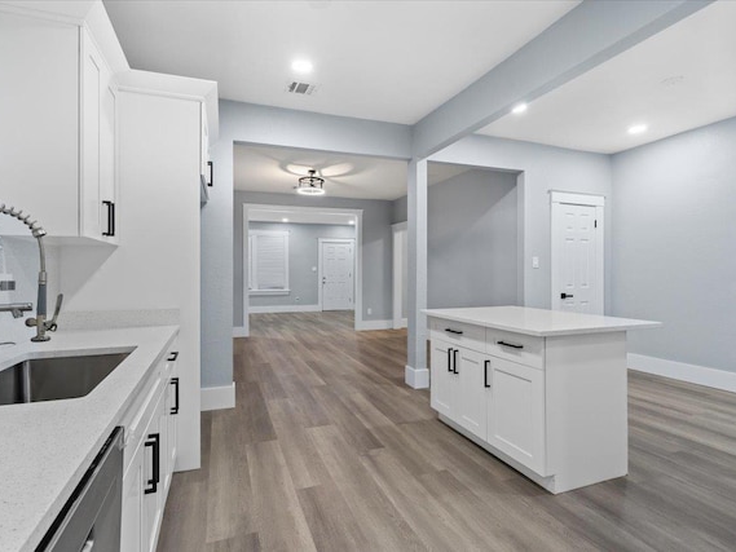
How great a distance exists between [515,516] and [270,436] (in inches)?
65.8

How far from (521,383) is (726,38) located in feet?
8.86

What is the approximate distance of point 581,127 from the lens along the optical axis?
4.20 meters

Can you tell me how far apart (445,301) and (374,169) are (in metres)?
2.47

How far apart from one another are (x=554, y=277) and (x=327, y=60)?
356 centimetres

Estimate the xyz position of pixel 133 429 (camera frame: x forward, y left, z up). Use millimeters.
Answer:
(1133, 702, -460)

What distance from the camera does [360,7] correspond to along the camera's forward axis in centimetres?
228

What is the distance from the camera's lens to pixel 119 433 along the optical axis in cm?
94

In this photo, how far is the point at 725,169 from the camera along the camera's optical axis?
403cm

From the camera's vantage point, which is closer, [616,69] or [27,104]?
[27,104]

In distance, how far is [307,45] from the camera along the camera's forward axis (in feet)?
8.70

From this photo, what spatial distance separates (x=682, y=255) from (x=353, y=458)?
4.29 metres

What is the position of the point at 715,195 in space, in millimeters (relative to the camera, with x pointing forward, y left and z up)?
(4107, -3585, 830)

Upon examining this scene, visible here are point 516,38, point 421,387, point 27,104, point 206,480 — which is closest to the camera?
point 27,104

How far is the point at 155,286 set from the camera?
2168mm

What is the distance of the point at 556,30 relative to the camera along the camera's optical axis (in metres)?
2.43

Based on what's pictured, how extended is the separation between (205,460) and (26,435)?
6.13ft

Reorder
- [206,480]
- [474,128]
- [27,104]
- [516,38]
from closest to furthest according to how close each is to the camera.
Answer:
1. [27,104]
2. [206,480]
3. [516,38]
4. [474,128]

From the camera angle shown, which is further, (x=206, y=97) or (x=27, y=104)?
(x=206, y=97)

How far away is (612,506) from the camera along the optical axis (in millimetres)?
2007

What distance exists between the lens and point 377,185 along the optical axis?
22.1ft

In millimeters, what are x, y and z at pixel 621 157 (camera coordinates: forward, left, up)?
(5047, -3233, 1524)

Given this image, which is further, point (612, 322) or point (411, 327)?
point (411, 327)
